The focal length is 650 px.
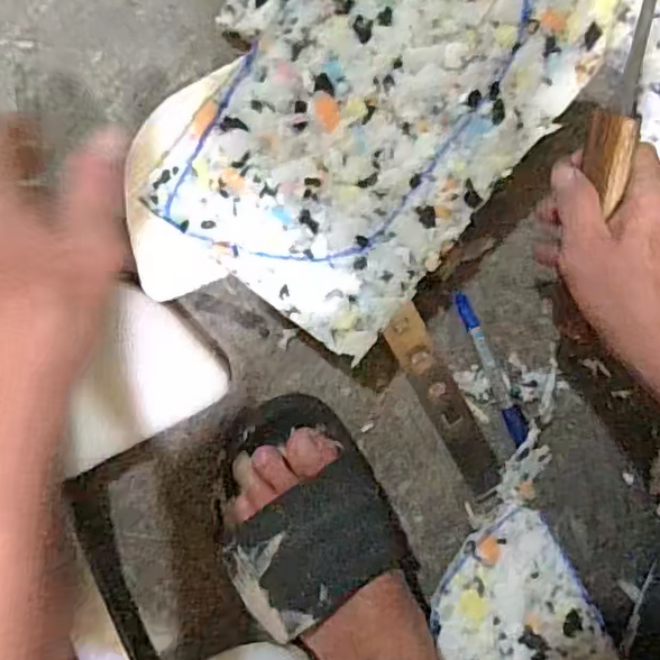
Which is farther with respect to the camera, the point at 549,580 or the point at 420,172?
the point at 549,580

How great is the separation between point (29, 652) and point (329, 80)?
0.319 m

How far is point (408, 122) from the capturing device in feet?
1.286

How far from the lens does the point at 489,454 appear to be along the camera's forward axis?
482mm

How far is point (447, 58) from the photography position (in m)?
0.381

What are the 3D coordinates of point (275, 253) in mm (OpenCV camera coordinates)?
(-32, -47, 401)

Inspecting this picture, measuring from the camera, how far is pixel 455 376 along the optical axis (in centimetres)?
47.3

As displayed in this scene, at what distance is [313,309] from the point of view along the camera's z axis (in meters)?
0.408

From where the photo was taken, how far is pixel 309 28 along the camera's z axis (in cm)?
37.9

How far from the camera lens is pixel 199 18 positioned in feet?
1.447

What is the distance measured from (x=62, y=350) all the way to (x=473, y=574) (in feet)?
1.059

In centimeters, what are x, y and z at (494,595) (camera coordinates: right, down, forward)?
(11.9, 19.1, 45.7)

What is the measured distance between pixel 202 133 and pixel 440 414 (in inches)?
9.95

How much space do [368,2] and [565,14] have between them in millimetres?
117

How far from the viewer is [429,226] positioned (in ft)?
1.346

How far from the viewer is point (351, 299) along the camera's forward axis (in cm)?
41.0

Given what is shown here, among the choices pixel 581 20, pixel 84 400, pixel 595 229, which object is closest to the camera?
pixel 595 229

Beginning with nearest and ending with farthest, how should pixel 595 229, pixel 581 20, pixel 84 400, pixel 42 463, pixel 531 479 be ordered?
pixel 42 463 < pixel 595 229 < pixel 581 20 < pixel 84 400 < pixel 531 479

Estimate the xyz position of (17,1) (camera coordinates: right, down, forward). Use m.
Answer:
(-0.197, -0.210, 0.437)

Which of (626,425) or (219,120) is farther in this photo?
(626,425)

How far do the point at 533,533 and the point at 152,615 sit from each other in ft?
0.940

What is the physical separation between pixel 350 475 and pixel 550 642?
188mm

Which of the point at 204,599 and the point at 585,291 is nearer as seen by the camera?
the point at 585,291
